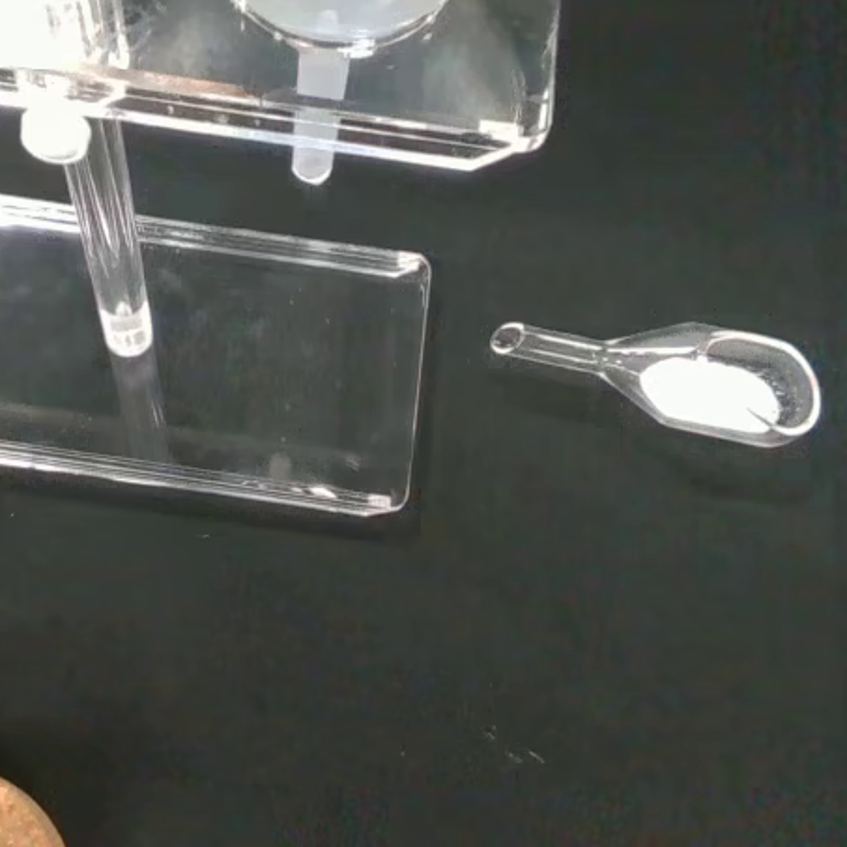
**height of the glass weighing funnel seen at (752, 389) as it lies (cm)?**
2.0

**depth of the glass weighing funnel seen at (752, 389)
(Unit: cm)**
37.9

